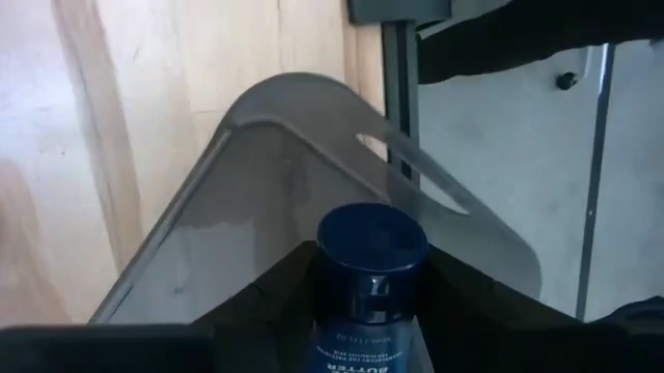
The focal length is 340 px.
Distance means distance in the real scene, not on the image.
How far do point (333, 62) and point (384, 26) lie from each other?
3.6 centimetres

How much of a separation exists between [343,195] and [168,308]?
108mm

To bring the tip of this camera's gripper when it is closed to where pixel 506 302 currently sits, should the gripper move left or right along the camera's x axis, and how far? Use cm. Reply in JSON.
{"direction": "right", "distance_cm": 2.4}

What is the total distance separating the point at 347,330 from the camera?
0.084m

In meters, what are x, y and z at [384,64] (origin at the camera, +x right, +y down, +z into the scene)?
(0.028, -0.071, 0.190)

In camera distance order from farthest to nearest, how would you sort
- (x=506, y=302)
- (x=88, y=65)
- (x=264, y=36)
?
(x=264, y=36) → (x=88, y=65) → (x=506, y=302)

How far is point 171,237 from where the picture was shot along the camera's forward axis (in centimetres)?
16.4

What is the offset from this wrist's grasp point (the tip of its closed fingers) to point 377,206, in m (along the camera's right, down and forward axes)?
(0.003, -0.014, -0.008)

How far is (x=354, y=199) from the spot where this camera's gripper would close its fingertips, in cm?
8.5

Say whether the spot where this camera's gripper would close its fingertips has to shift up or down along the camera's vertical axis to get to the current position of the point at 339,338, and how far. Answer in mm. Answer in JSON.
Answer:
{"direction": "down", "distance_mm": 19}

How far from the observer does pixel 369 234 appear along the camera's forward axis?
90mm

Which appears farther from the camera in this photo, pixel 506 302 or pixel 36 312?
pixel 36 312

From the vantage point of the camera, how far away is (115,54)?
14.3 cm

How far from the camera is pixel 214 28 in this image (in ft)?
0.508

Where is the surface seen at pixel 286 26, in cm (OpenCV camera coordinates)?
(-2.4, -8.2, 16.7)

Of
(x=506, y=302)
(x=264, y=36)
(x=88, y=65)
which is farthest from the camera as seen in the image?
(x=264, y=36)

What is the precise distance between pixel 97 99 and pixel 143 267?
0.080 m

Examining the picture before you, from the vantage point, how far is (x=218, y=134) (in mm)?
164

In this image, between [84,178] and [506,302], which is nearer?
[506,302]

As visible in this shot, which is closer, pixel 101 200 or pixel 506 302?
pixel 506 302

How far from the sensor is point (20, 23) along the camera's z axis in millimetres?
130

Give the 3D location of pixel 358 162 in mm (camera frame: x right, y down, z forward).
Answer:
(14, -16, 191)

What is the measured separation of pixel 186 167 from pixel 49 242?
6.7cm

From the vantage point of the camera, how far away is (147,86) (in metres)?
0.150

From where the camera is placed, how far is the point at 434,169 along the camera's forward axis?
208 millimetres

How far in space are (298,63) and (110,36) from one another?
0.083m

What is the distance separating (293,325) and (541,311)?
48 mm
